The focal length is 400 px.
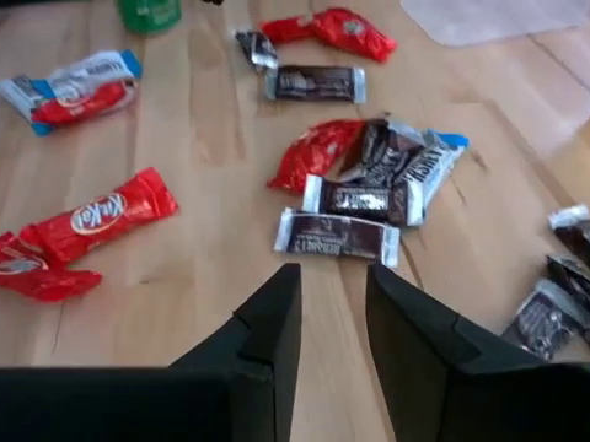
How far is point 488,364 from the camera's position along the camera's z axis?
5.9cm

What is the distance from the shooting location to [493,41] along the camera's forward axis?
40.2 cm

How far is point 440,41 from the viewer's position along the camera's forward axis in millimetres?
403

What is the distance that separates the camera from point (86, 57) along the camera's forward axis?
1.339ft

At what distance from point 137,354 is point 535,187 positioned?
0.926 feet

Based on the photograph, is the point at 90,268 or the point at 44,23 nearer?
the point at 90,268

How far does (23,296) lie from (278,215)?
6.40 inches

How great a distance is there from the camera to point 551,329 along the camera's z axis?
20.7cm

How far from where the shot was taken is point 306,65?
0.355 meters

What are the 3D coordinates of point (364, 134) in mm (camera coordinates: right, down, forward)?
(52, -64, 296)

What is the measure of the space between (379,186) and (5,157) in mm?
292

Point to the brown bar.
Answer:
(338,237)

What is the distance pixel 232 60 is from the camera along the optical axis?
39.5cm

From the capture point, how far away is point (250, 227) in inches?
10.56

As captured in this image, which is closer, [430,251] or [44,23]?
[430,251]

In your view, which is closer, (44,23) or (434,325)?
(434,325)

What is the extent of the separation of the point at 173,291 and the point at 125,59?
25.2cm

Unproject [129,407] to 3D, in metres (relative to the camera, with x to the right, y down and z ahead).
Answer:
(-0.014, 0.016, 0.034)
